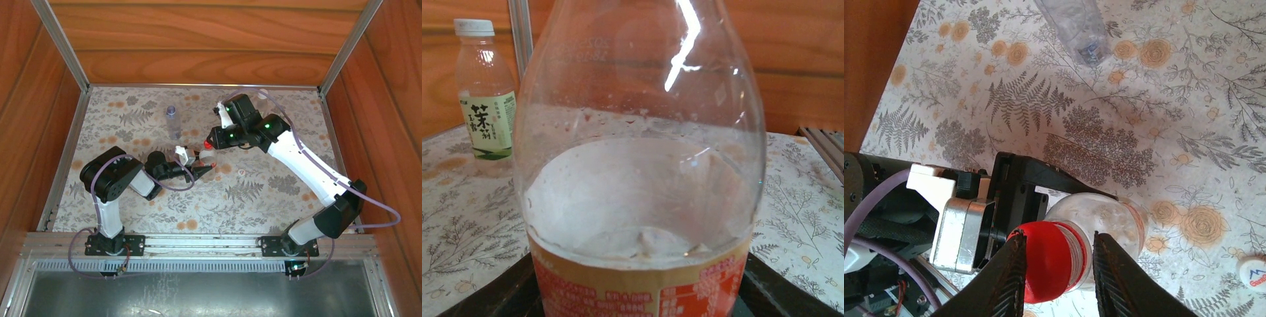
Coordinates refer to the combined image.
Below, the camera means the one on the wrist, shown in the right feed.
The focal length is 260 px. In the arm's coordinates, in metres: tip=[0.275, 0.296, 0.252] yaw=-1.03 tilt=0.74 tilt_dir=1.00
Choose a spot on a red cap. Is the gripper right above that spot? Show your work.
Red cap: pixel (1045, 261)
Going straight down, the gripper lands at: (1065, 245)
Offset right in the image ≈ -0.007 m
Offset up in the image ≈ -0.005 m
Image right, in the arm's axes = (cos(yaw), sin(yaw)) = (cos(-1.03), sin(-1.03)) = (0.515, -0.857)
Image up, in the arm's axes = (-sin(yaw), cos(yaw)) = (0.857, 0.515)
Move = offset right · image right + offset up · image up = -0.007 · (0.515, -0.857) + (-0.005) · (0.857, 0.515) = (-0.008, 0.003) m
Goal = tip + move = (0.275, 0.296) + (-0.008, 0.003) = (0.267, 0.299) m
Length of the move = √((-0.008)² + 0.003²) = 0.009 m
Lined up (within 0.02 m)? 0.009 < 0.02, so yes
